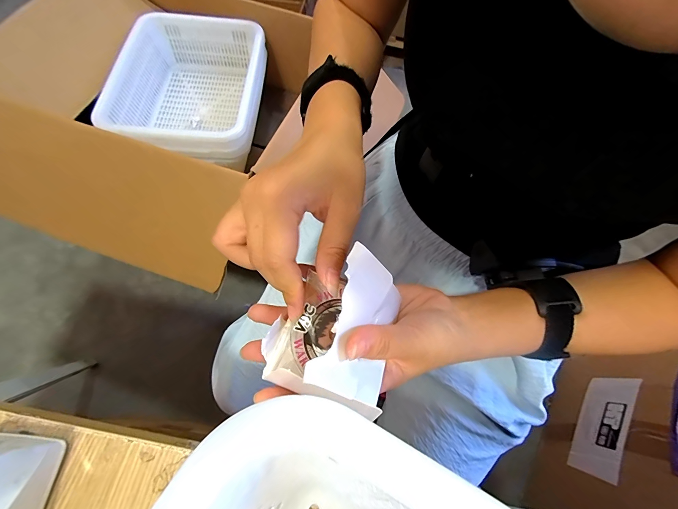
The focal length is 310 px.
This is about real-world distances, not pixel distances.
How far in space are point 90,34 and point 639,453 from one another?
1452 mm

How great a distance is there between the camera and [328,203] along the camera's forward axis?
18.6 cm

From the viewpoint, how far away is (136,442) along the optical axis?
0.617 feet

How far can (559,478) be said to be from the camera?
0.661 m

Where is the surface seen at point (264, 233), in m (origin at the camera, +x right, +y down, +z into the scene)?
(-0.042, -0.012, 0.176)

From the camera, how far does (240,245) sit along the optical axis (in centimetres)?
19.7

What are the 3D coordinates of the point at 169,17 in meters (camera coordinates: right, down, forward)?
(-0.372, -0.519, 0.697)

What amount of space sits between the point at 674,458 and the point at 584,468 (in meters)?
0.186

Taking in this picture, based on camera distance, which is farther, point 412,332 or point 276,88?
point 276,88

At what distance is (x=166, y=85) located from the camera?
743 millimetres

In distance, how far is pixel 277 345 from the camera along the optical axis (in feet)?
0.617

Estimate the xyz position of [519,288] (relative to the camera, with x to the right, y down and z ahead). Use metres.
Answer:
(0.148, 0.028, 0.248)

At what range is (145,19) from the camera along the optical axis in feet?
2.221

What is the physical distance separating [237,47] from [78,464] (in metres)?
0.838

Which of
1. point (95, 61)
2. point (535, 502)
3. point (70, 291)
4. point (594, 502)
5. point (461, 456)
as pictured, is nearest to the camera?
point (461, 456)

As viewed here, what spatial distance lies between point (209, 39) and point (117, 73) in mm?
229

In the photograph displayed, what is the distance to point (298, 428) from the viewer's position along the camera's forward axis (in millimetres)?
101

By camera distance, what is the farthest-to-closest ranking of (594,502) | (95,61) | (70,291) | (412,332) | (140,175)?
(70,291) → (95,61) → (594,502) → (140,175) → (412,332)

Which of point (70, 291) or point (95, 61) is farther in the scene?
point (70, 291)

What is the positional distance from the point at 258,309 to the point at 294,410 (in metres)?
0.101

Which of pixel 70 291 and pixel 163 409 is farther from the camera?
pixel 70 291

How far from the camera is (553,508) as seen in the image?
0.614 meters

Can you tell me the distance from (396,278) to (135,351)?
0.918 meters
